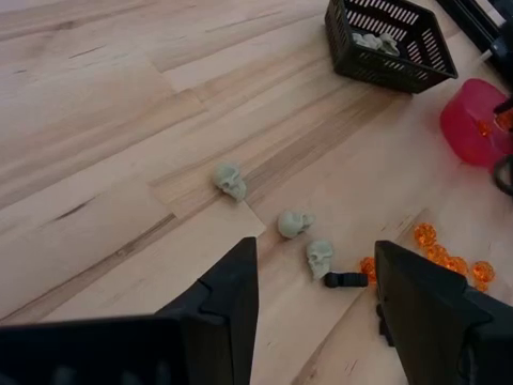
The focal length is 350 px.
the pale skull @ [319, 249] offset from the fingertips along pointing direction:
14.9 centimeters.
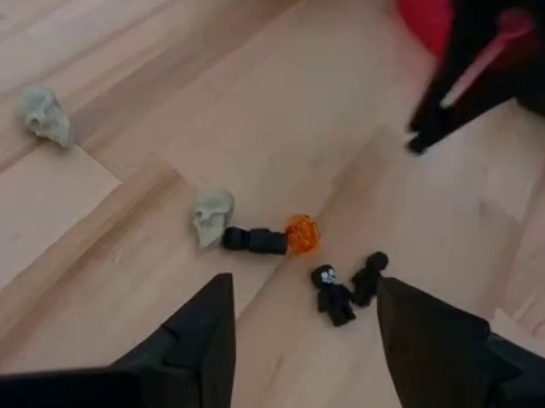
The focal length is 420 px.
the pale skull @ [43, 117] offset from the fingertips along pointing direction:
11.3 centimeters.
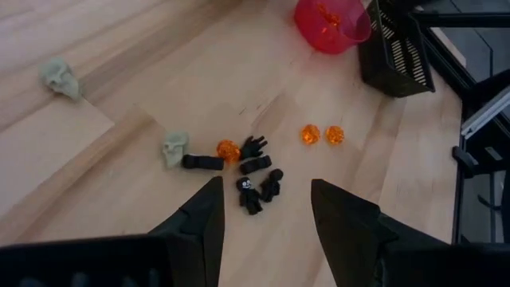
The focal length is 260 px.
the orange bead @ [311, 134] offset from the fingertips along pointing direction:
19.6 centimeters.
